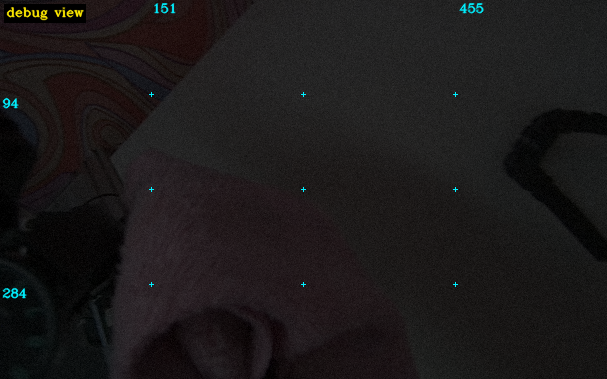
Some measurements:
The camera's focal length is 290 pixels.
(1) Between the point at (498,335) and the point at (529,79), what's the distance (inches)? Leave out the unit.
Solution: 9.8
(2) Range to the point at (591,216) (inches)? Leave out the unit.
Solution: 11.5
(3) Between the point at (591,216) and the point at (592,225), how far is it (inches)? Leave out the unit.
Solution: 1.0
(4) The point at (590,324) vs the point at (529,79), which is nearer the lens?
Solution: point at (590,324)
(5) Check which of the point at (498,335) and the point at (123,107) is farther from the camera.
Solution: point at (123,107)
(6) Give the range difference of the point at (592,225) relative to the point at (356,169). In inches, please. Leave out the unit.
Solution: -3.7
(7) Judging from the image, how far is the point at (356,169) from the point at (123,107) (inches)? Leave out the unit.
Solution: 19.2
